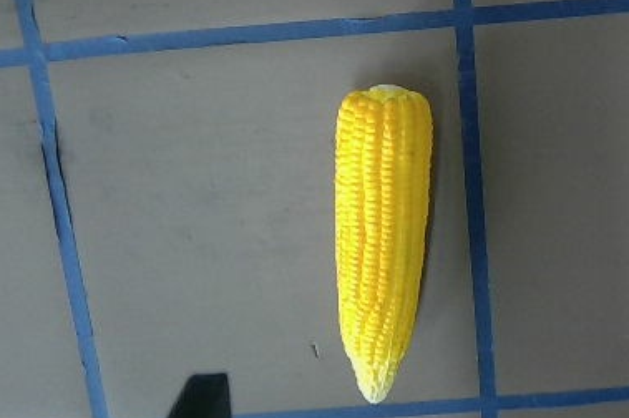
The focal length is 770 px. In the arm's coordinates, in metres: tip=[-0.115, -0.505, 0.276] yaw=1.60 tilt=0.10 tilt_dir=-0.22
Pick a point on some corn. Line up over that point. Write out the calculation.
Corn: at (385, 118)
Spot straight below the gripper: (434, 125)
Offset right in the image ≈ -0.025 m
Offset up in the image ≈ 0.008 m
Image right, in the arm's axes = (cos(yaw), sin(yaw)) = (cos(1.60), sin(1.60)) = (-0.029, 1.000)
Image up, in the arm's axes = (-sin(yaw), cos(yaw)) = (-1.000, -0.029)
Move = offset right × image right + offset up × image up = -0.025 × (-0.029, 1.000) + 0.008 × (-1.000, -0.029) = (-0.007, -0.025) m
Goal = tip + move = (-0.115, -0.505) + (-0.007, -0.025) = (-0.122, -0.530) m
Length of the move = √((-0.007)² + (-0.025)²) = 0.026 m
Already lined up (within 0.02 m)? 0.026 ≥ 0.02, so no
